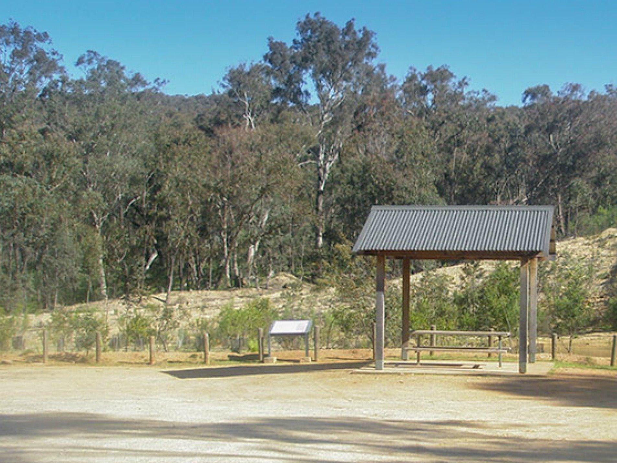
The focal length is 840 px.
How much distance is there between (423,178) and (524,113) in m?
11.3

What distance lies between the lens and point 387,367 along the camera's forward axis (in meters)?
17.9

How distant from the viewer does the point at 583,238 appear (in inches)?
1590

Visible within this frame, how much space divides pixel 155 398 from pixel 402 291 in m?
7.27

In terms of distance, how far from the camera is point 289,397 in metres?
14.4

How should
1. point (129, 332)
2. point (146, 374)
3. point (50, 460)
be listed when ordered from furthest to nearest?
point (129, 332) → point (146, 374) → point (50, 460)

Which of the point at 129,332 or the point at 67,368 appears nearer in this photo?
the point at 67,368

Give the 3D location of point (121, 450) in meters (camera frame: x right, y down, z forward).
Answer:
(-2.07, 2.42, 9.33)

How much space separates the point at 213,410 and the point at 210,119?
42212mm

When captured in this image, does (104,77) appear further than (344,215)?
Yes

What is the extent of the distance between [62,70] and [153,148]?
13.4 metres

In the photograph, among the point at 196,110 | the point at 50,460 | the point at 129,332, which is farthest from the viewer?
the point at 196,110

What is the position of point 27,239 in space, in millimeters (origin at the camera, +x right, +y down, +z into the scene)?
(-13706, 373, 41385)

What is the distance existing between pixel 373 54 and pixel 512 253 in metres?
41.6

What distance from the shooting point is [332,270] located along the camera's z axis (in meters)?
26.8

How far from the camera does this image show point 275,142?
4647 centimetres

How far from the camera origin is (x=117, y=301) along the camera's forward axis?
42855 millimetres

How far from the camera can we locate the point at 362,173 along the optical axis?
4540 centimetres

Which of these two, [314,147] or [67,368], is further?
[314,147]

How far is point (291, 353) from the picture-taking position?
2210cm

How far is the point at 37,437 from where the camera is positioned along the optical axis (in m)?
10.2

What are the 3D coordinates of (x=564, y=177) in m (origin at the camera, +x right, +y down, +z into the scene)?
(14.88, -3.15, 48.68)

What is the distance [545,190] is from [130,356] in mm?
33795
